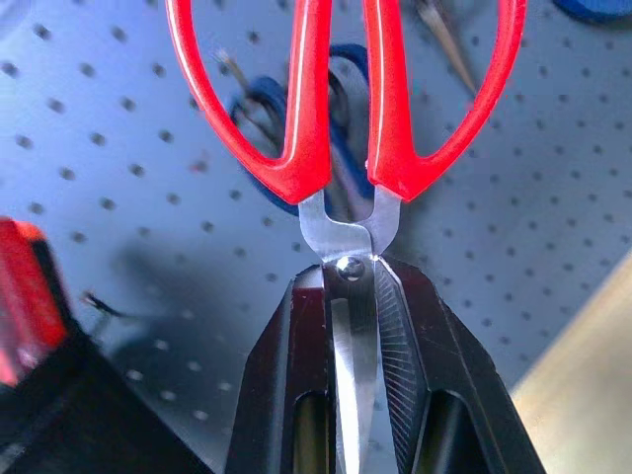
Prompt: What's the camera's distance to the surface at x=550, y=355 in cm?
Response: 28.6 centimeters.

Prompt: please estimate depth for the surface at x=20, y=81
Measure in cm.
Response: 20.4 centimeters.

Prompt: Between the surface at x=550, y=355 and the surface at x=552, y=221, how far is it in cm?
Response: 10.0 centimeters.

Prompt: Can you measure the surface at x=521, y=386 to the surface at x=439, y=56 in cm?
Response: 24.2 centimeters.

